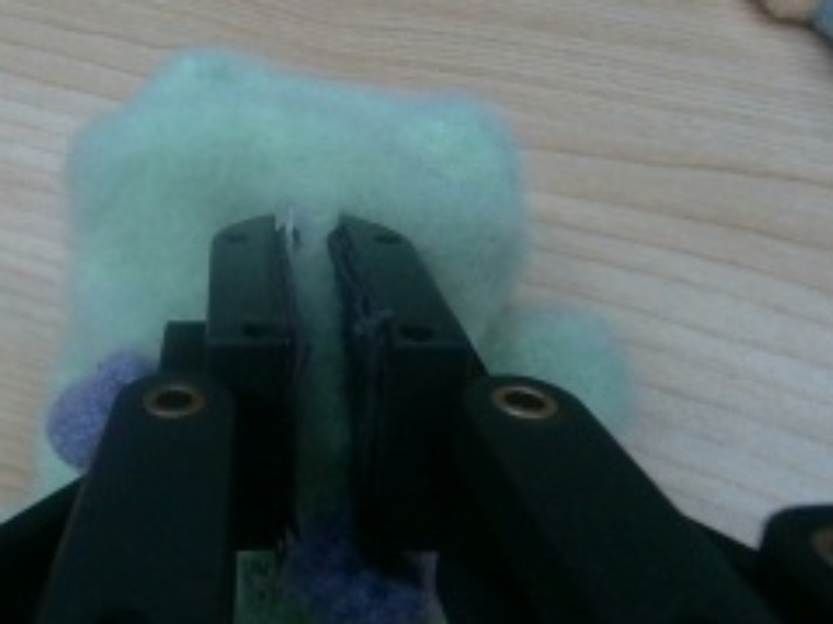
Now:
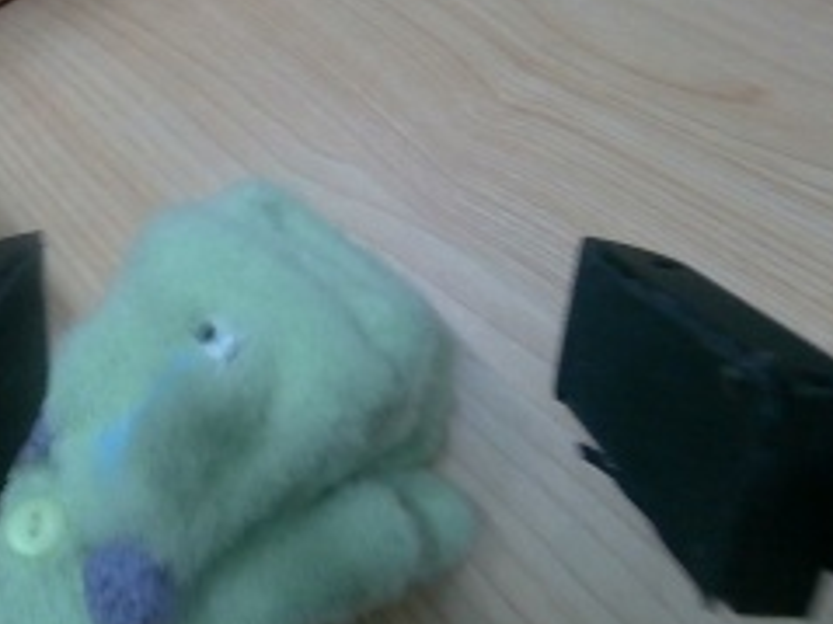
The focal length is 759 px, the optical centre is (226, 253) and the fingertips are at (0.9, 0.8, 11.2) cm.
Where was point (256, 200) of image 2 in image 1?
[201, 71]
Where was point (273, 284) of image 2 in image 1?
[303, 133]
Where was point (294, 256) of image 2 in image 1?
[305, 96]
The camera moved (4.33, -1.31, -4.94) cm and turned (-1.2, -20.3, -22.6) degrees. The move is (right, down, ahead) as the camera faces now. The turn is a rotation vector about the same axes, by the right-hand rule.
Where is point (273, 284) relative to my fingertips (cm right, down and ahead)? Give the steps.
In image 1: (303, 133)
Lens distortion: small
Without the rotation = (303, 133) rotated by (1.2, 20.3, 22.6) degrees = (642, 203)
Disparity in x = 642 − 273 = 369 px
Pixels from centre = 642 − 226 = 416 px
Depth = (focal length × move right − pixels from centre × move ahead) / disparity = (759 × 4.33 − 416 × (-4.94)) / 369 = (3286.47 − (-2055.04)) / 369 = 5341.51 / 369 = 14.5 cm
Right of the camera = (x − centre x) × depth / focal length = (273 − 226) × 14.5 / 759 = 0.9 cm
Down from the camera = (y − centre y) × depth / focal length = (284 − 253) × 14.5 / 759 = 0.6 cm
Offset = (right, down, depth) − fingertips = (0.9, 0.6, 14.5) − (0.9, 0.8, 11.2) = (0.0, -0.2, 3.3) cm
Would closing now pinch that exact spot? no
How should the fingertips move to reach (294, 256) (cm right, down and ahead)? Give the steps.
In image 1: (305, 96)
Lens distortion: small
Without the rotation = (305, 96) rotated by (1.2, 20.3, 22.6) degrees = (662, 164)
Disparity in x = 662 − 294 = 368 px
Pixels from centre = 662 − 226 = 436 px
Depth = (focal length × move right − pixels from centre × move ahead) / disparity = (759 × 4.33 − 436 × (-4.94)) / 368 = (3286.47 − (-2153.84)) / 368 = 5440.31 / 368 = 14.8 cm
Right of the camera = (x − centre x) × depth / focal length = (294 − 226) × 14.8 / 759 = 1.3 cm
Down from the camera = (y − centre y) × depth / focal length = (256 − 253) × 14.8 / 759 = 0.1 cm
Offset = (right, down, depth) − fingertips = (1.3, 0.1, 14.8) − (0.9, 0.8, 11.2) = (0.4, -0.7, 3.6) cm
Would closing now pinch that exact spot? no
